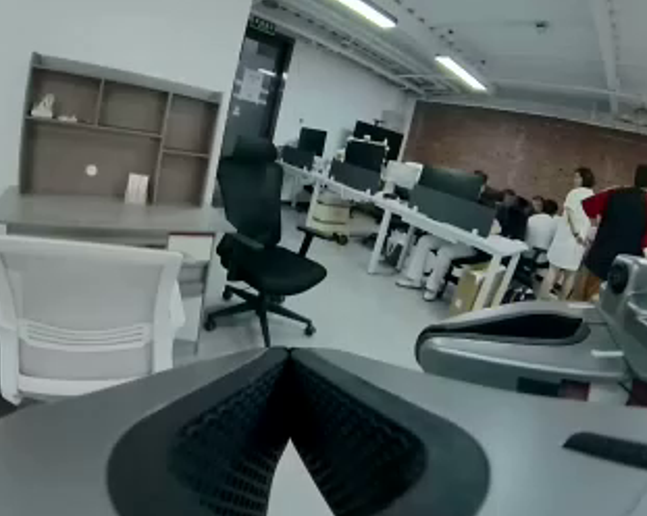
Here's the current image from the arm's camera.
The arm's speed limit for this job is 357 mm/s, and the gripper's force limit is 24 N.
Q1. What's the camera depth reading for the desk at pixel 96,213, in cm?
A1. Maybe 108 centimeters.

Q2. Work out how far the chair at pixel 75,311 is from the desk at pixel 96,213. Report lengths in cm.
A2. Approximately 60 centimeters.

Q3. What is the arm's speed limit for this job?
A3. The arm's speed limit for this job is 357 mm/s.

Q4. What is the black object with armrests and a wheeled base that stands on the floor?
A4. It is an office chair.

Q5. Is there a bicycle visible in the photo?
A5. No, there is no bicycle visible in the photo.

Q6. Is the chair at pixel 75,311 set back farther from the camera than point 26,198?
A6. No.

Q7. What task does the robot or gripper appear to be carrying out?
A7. No specific task is evident, as the gripper does not appear to be holding anything while it faces an office area.

